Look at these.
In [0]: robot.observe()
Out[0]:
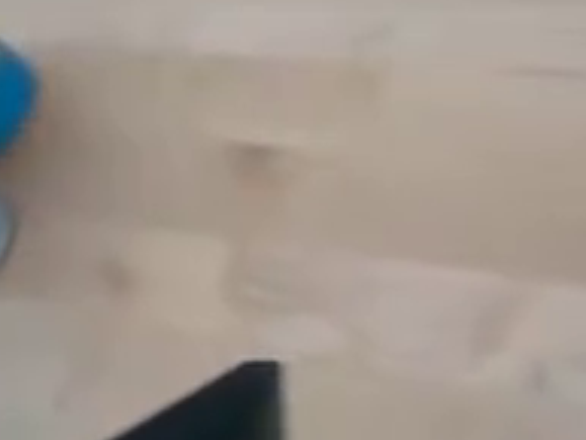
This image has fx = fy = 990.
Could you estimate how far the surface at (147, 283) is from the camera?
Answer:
Estimated at 473 millimeters.
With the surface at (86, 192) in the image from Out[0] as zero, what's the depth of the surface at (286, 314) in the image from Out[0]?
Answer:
Something like -77 millimeters.
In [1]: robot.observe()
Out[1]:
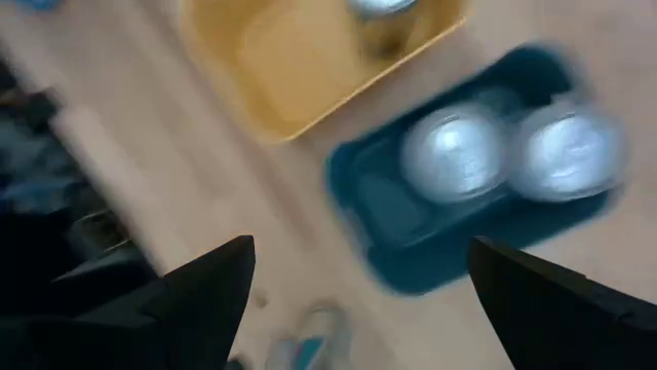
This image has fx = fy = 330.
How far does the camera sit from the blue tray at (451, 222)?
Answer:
337 millimeters or so.
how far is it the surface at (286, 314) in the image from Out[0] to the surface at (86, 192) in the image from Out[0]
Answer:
That's roughly 136 millimeters.
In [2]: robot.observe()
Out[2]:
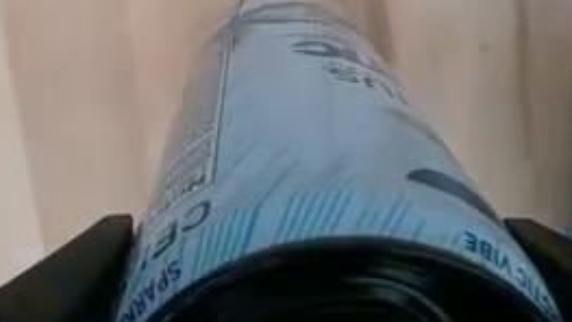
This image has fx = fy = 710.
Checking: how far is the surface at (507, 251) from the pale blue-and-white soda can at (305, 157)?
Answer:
Estimated: 26 millimeters.
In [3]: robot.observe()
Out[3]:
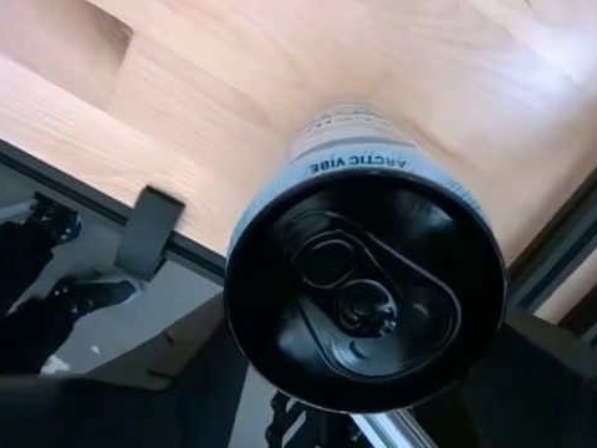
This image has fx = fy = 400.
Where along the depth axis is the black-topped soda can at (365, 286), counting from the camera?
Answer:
77 millimeters.
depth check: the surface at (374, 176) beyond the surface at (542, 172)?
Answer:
No
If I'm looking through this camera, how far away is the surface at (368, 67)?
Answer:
The depth is 204 millimeters.
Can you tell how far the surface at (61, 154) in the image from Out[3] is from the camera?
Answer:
About 233 millimeters.
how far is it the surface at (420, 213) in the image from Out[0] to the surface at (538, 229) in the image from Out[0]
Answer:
Somewhere around 54 millimeters.
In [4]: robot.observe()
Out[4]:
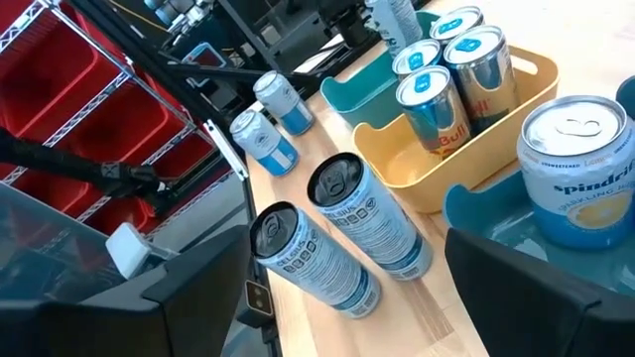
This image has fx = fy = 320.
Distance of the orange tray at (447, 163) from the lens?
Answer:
307 millimeters.
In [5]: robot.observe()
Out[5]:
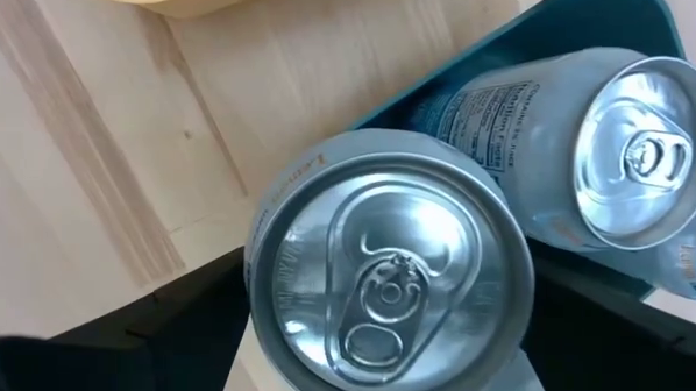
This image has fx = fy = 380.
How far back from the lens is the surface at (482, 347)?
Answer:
Estimated at 85 millimeters.
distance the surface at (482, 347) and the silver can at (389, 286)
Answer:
Best guess: 27 millimeters.
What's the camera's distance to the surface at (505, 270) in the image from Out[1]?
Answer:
Maybe 86 millimeters.
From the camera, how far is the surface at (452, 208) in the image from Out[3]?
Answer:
The camera is 73 millimeters from the surface at (452, 208) in the image from Out[3].
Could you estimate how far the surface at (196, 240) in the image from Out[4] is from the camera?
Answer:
The camera is 2343 millimeters from the surface at (196, 240) in the image from Out[4].
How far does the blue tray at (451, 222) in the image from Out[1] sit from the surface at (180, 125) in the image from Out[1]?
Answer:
It's about 304 millimeters.
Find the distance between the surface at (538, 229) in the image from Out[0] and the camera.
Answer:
That's 398 millimeters.
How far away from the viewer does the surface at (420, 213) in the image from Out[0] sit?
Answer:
The depth is 425 millimeters.
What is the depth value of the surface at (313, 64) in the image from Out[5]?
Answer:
Around 198 millimeters.
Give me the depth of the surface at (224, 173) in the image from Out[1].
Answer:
It's roughly 362 millimeters from the lens.
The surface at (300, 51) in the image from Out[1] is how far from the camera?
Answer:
Maybe 329 millimeters.
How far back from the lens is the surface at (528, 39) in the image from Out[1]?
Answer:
Somewhere near 307 millimeters.
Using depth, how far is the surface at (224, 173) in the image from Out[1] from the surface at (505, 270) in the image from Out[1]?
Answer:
I get 322 millimeters.
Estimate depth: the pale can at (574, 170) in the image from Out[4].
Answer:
The camera is 199 millimeters from the pale can at (574, 170) in the image from Out[4].
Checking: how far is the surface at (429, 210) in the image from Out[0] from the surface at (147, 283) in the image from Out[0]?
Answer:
Somewhere around 139 millimeters.
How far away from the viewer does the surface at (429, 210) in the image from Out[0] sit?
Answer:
423 millimeters or so.
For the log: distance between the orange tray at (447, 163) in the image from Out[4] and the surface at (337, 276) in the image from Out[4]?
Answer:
The distance is about 149 millimeters.
